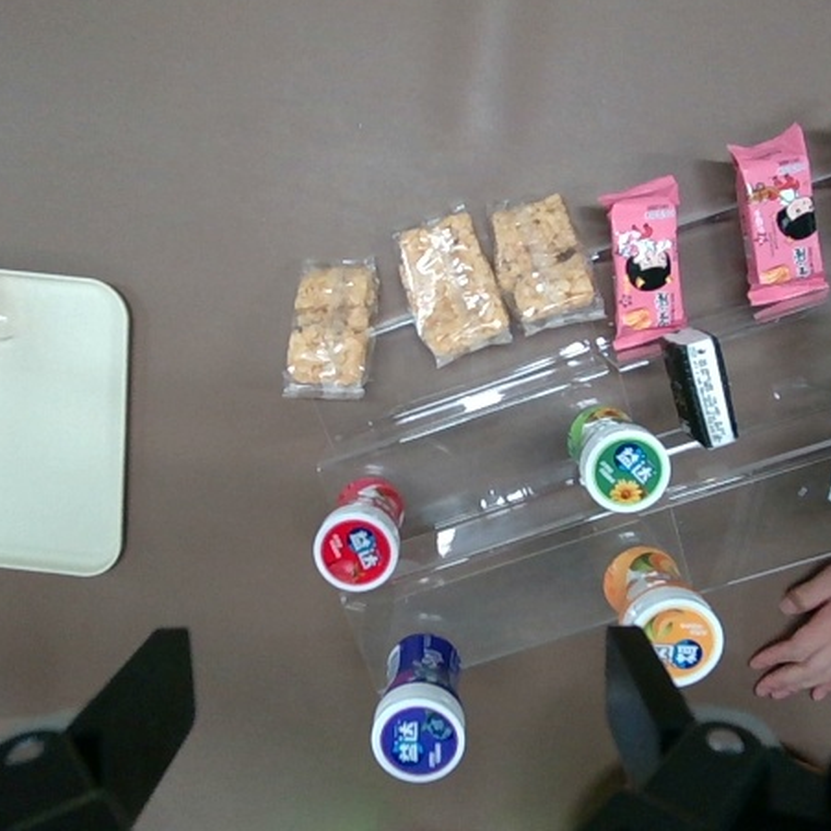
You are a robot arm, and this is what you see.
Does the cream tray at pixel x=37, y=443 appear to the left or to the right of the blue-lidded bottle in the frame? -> left
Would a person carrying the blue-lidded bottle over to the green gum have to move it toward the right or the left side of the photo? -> right
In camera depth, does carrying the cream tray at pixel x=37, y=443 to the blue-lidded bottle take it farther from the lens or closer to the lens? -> closer
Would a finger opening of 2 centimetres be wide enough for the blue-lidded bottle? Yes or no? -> no
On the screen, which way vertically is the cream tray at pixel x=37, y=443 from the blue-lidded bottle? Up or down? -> up
